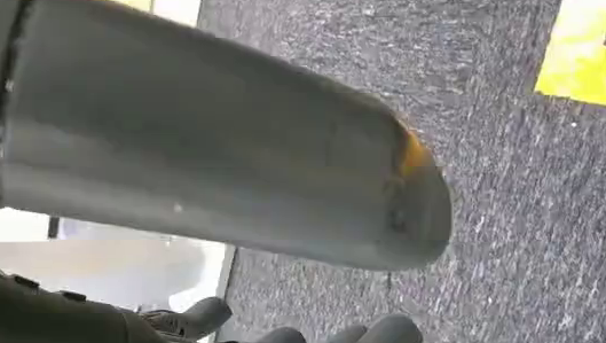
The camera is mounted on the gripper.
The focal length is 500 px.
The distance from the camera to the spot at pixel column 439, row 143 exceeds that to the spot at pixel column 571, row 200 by 15.7 centimeters.
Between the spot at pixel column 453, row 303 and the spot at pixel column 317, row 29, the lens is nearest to the spot at pixel column 453, row 303.
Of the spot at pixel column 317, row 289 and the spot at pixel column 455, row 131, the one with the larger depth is the spot at pixel column 317, row 289.
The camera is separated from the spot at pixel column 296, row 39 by 105.3 centimeters.
